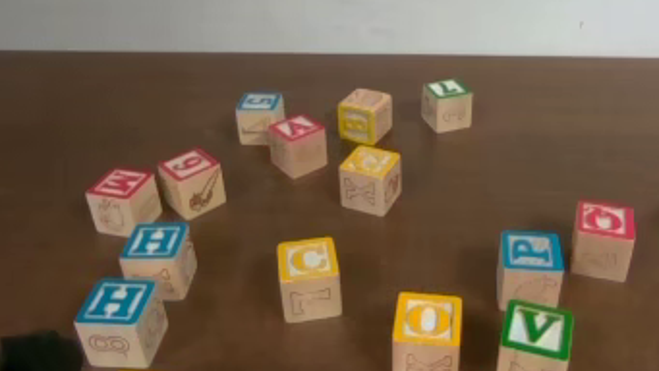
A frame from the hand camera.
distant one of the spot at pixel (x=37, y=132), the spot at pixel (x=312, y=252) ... spot at pixel (x=37, y=132)
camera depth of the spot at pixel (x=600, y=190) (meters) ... 0.410
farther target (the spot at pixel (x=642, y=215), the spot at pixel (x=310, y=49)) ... spot at pixel (x=310, y=49)
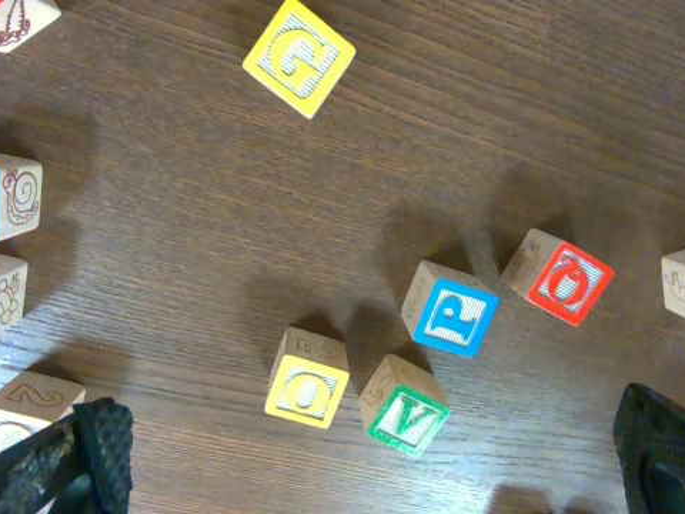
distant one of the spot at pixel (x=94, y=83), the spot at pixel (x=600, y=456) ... spot at pixel (x=600, y=456)
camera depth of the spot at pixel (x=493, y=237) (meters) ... 0.223
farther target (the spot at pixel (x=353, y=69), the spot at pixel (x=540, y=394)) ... spot at pixel (x=540, y=394)
